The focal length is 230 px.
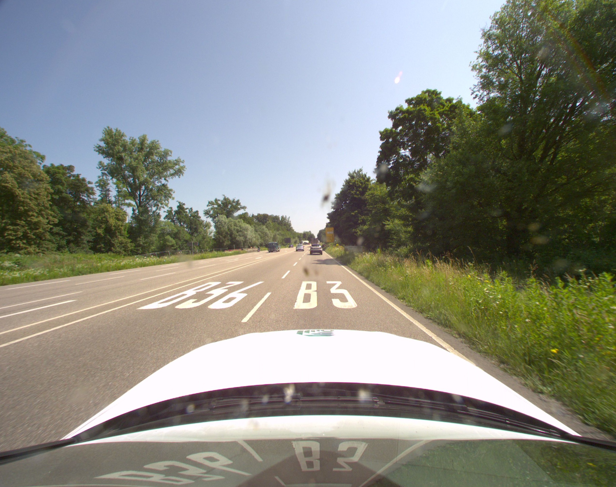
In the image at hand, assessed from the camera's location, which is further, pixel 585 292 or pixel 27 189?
pixel 27 189

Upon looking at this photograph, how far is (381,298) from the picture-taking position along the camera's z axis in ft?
21.2

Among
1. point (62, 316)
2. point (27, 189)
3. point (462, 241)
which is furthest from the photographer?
point (27, 189)

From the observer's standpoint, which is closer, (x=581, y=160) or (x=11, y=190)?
(x=581, y=160)

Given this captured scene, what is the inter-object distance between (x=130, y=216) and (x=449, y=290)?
8142 cm

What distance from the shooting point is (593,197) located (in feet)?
38.6

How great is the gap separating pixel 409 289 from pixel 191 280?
29.6 ft

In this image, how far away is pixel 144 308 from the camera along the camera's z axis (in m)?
5.74

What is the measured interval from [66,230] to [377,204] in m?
48.2

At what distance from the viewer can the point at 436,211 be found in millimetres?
16058

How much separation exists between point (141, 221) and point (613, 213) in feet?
267

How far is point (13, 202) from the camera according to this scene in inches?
1075

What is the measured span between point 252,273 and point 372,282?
6375 mm

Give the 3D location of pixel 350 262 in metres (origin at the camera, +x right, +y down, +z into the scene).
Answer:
(2.78, 1.49, 16.79)

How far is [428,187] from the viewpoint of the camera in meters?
14.3

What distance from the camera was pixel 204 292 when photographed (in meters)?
7.48

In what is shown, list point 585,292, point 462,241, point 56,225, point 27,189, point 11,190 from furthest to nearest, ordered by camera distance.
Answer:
point 56,225 > point 27,189 > point 11,190 > point 462,241 > point 585,292

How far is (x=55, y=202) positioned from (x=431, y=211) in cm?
5042

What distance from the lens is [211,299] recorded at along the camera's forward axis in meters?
6.49

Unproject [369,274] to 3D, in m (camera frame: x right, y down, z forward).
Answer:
(2.48, 1.35, 9.91)

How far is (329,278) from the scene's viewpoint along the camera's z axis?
1006cm

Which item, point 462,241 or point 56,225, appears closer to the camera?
point 462,241

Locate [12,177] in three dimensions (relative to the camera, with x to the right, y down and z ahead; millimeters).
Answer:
(-33922, -7158, 26059)
